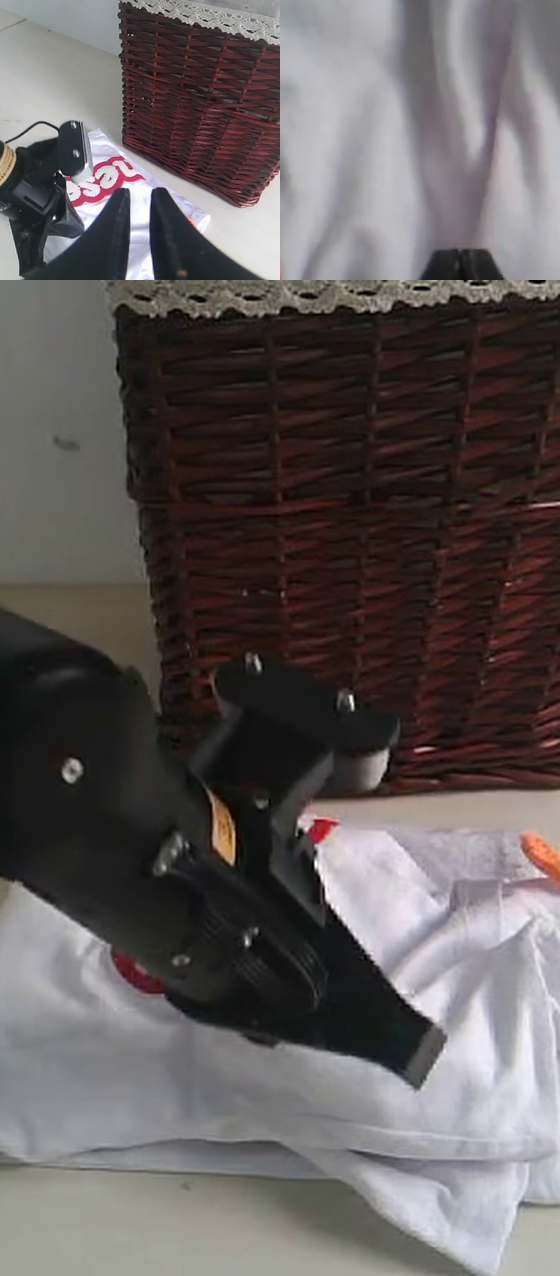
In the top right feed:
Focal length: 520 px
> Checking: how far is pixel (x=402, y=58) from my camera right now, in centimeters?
20.5 cm
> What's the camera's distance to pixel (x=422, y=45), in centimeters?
20.5 cm
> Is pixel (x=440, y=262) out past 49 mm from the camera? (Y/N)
Y
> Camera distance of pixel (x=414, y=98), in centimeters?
20.0 cm
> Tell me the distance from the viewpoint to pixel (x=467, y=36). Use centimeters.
20.1 cm
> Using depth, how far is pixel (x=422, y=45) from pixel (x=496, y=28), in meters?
0.030 m
